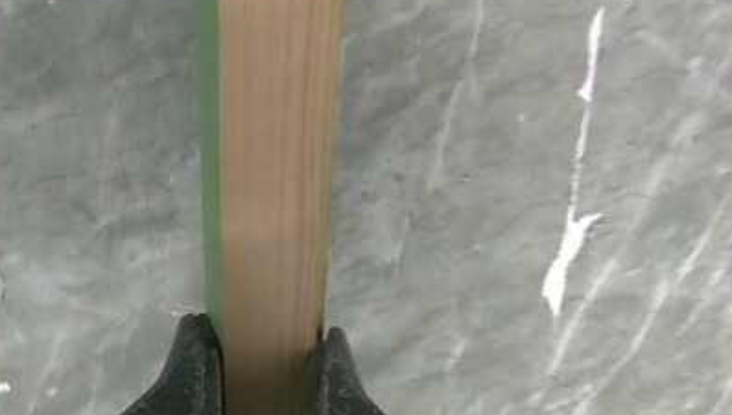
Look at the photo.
Q1. Figure out whether the point at column 559, row 78 or the point at column 725, row 340 is nearer the camera.
A1. The point at column 559, row 78.

Q2. What's the camera's distance to the point at column 59, row 410 (cm)?
A2. About 18.4 cm.

Q3. Estimate the distance between the camera and the point at column 122, row 165. Measure in cm.
A3. About 16.6 cm.

Q4. camera to the point at column 251, row 318 distance pls
Measure in cm.
A4. About 14.5 cm.

Q5. what's the gap in depth from the point at column 447, row 72 to the point at column 472, row 351
Measure in cm.
A5. About 4.0 cm.

